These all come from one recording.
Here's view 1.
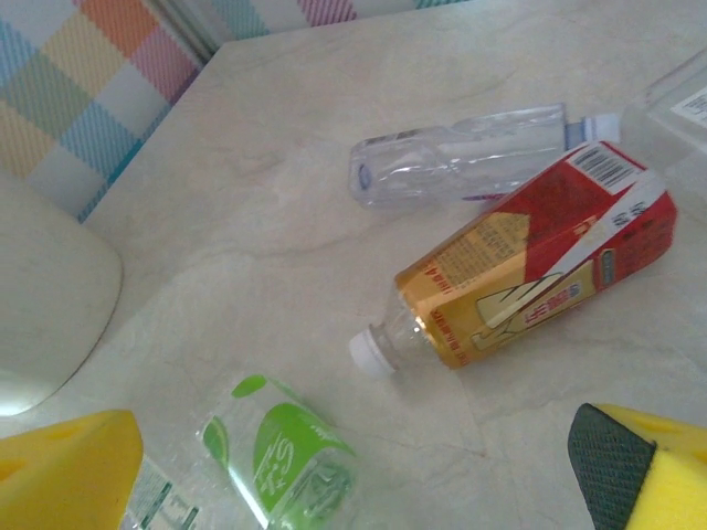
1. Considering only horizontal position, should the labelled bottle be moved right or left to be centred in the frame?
left
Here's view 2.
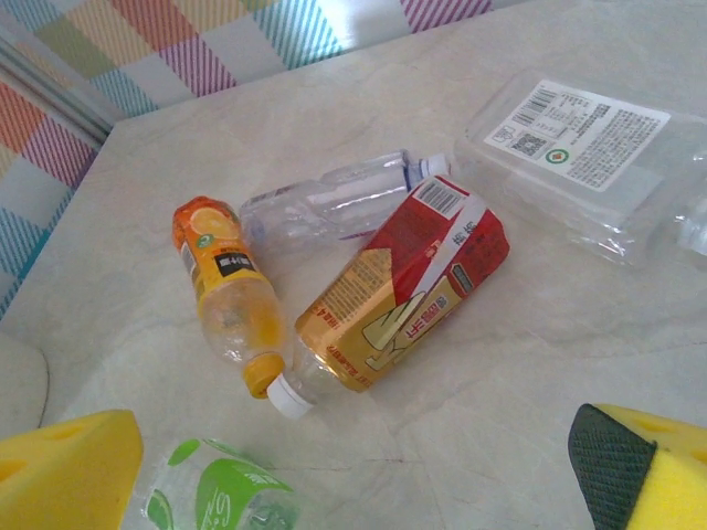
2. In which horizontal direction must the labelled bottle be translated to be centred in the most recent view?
right
